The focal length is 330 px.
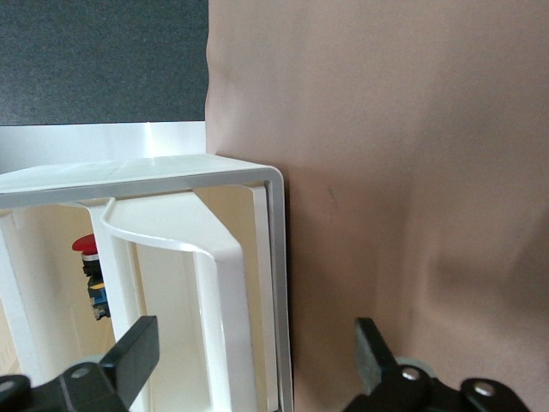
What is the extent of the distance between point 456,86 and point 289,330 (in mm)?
282

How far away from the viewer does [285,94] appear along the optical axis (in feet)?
0.95

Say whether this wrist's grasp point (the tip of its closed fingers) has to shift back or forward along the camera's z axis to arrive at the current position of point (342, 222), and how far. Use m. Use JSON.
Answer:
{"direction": "forward", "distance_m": 0.058}

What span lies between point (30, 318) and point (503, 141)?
0.32 meters

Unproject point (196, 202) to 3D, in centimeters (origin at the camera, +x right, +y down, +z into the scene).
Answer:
(-5.6, -0.5, 23.4)

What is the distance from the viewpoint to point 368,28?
0.18 metres

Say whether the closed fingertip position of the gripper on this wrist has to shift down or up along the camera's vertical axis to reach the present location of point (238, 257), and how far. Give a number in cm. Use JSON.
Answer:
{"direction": "up", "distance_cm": 4.2}

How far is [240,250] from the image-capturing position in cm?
14.1

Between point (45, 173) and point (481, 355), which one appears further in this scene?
point (45, 173)

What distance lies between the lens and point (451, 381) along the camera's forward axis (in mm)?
147

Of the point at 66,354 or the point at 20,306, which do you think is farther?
the point at 66,354

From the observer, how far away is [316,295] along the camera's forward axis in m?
0.27

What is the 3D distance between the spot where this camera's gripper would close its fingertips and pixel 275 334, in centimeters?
18.3

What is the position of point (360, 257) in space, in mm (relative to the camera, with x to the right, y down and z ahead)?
(52, 30, 206)

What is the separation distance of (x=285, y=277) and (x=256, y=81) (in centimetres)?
21.1

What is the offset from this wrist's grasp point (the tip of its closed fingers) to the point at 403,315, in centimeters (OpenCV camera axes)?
(7.6, -0.7, 0.9)

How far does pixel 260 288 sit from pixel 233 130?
0.812 feet

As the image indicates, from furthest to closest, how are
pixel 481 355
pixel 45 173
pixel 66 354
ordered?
1. pixel 45 173
2. pixel 66 354
3. pixel 481 355

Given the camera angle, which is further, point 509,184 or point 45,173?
point 45,173

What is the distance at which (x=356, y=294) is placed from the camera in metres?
0.21

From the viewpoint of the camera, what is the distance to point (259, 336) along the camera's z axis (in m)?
0.34

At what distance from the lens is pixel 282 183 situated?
299mm

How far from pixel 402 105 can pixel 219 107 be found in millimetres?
441

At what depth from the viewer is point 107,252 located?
0.861 ft

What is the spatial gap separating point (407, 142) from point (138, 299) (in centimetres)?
24.9

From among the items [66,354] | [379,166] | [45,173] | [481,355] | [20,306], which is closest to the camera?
[481,355]

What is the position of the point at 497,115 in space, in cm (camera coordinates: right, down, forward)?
(7.7, -3.3, 11.6)
